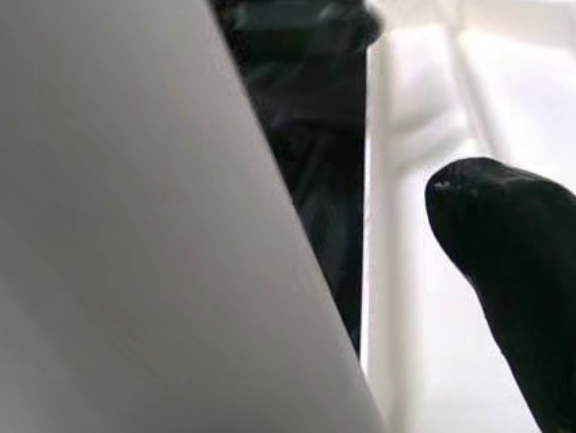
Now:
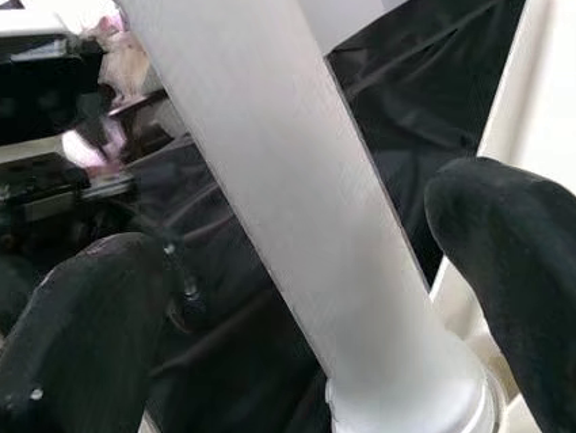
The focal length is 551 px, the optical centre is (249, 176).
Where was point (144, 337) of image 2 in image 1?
on the gripper
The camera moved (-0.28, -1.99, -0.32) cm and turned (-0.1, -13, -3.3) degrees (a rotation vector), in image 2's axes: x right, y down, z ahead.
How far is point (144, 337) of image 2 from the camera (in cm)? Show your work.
Match in image 1: it moves with the camera, so can't triangulate
Depth by eye ≈ 8.6 cm
